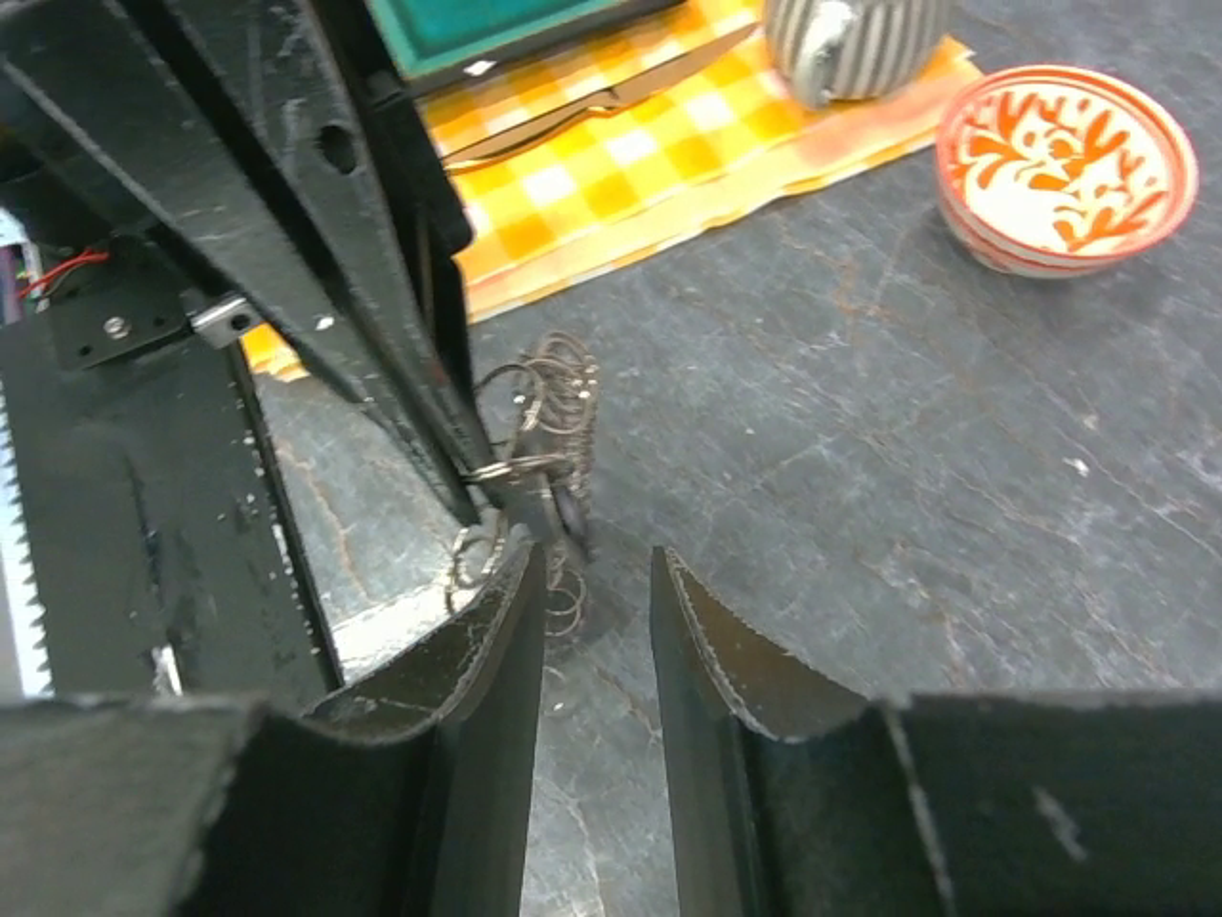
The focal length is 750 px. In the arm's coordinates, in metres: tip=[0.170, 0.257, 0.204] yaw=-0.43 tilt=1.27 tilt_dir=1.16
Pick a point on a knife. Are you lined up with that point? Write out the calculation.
Knife: at (510, 142)
Going straight down, the gripper lands at: (620, 682)
Error right in the picture ~ -0.060 m
Error up in the picture ~ 0.299 m
Picture right, in the arm's axes = (cos(yaw), sin(yaw)) = (cos(-0.43), sin(-0.43)) = (0.909, -0.417)
Picture up, in the arm's axes = (-sin(yaw), cos(yaw)) = (0.417, 0.909)
Move = error right * picture right + error up * picture up = -0.060 * (0.909, -0.417) + 0.299 * (0.417, 0.909) = (0.070, 0.297) m
New position = tip + move = (0.170, 0.257) + (0.070, 0.297) = (0.240, 0.554) m
Distance to move = sqrt(0.070**2 + 0.297**2) = 0.305 m
Lined up (within 0.02 m)? 0.305 >= 0.02, so no
